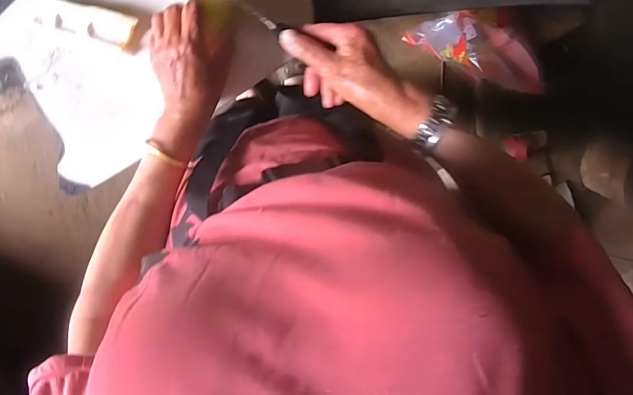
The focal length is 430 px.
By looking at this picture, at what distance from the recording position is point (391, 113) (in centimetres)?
37.0

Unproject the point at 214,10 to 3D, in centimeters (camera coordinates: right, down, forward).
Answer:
(-10.5, -19.9, 41.5)

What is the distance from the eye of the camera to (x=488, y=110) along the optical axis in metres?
1.366

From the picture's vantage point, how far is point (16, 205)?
4.147 ft

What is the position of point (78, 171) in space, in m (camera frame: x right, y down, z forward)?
(-0.296, -0.028, 0.475)

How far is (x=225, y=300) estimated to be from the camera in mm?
202

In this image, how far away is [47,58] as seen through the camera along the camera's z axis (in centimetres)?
43.4

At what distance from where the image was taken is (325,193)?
0.847 feet

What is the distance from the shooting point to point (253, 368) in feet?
0.562

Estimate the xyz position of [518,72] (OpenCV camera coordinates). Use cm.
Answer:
(53.0, -29.8, 97.7)

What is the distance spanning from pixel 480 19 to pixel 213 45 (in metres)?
0.817

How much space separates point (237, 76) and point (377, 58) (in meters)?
0.203

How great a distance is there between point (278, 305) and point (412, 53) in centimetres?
119.5

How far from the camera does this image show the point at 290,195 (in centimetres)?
26.8

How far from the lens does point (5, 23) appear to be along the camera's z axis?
416 mm

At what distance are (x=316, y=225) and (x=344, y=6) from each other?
38.2 cm
